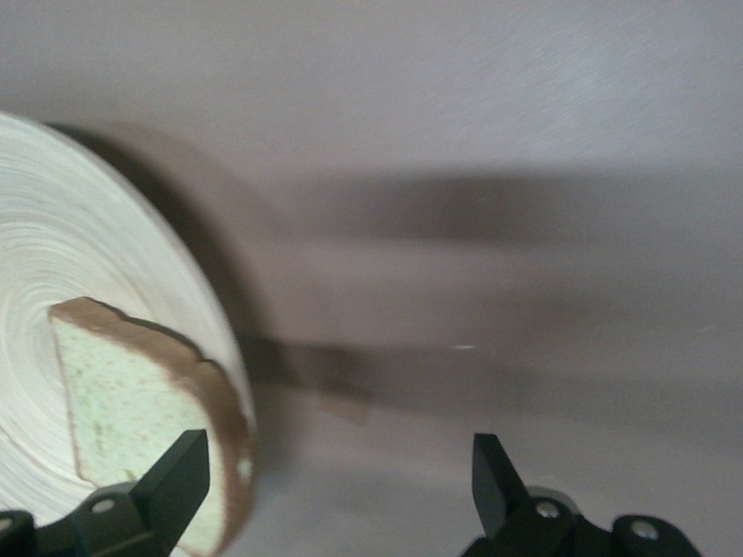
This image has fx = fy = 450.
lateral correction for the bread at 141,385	left
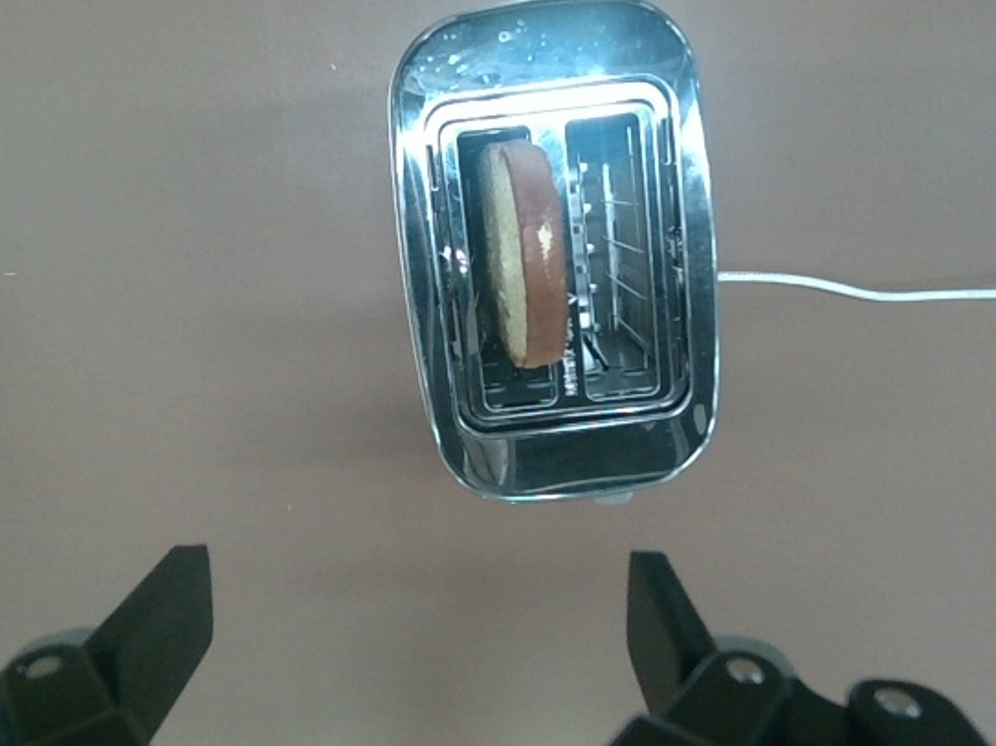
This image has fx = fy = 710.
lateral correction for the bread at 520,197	right
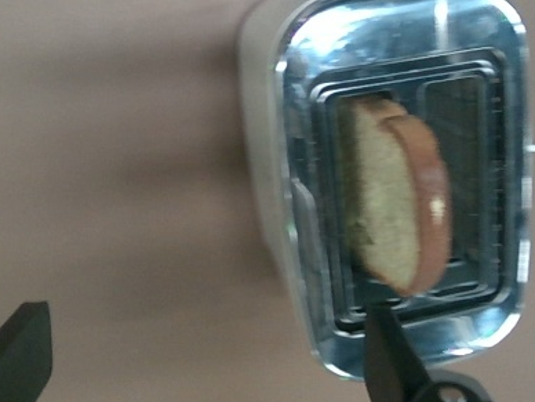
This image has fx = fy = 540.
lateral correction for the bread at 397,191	right
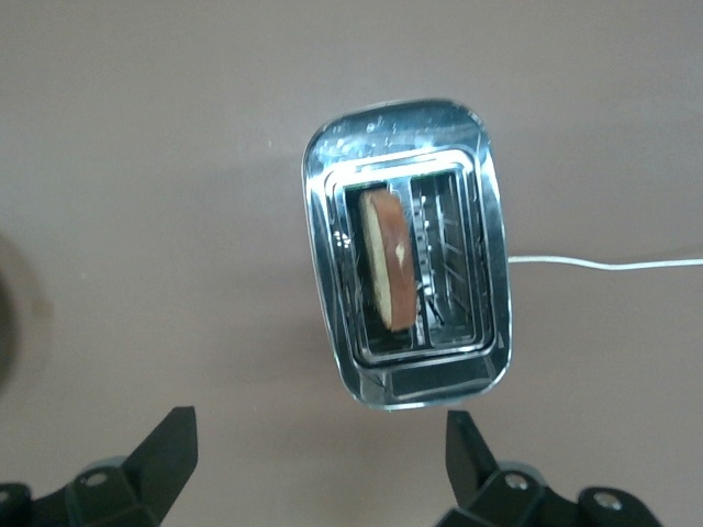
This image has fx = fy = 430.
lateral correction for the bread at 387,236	right
